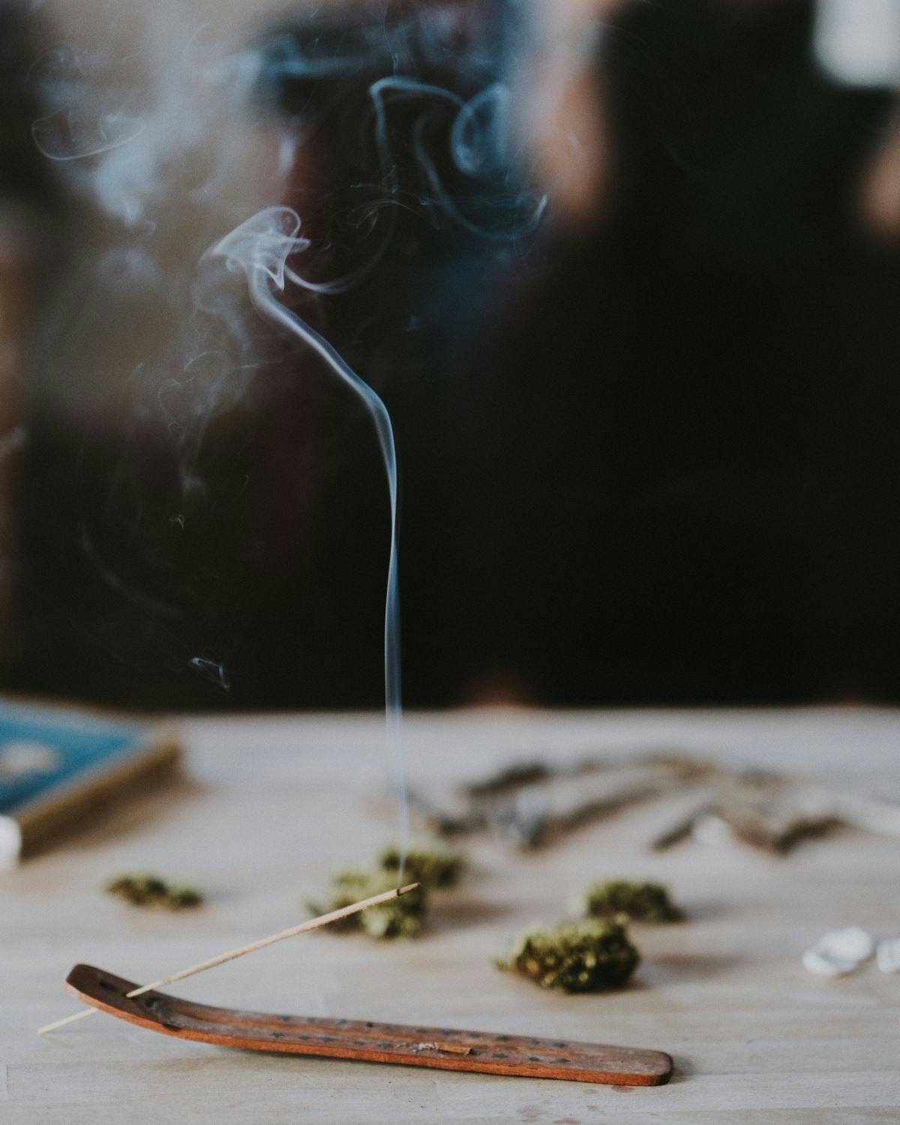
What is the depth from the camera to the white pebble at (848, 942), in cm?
80.0
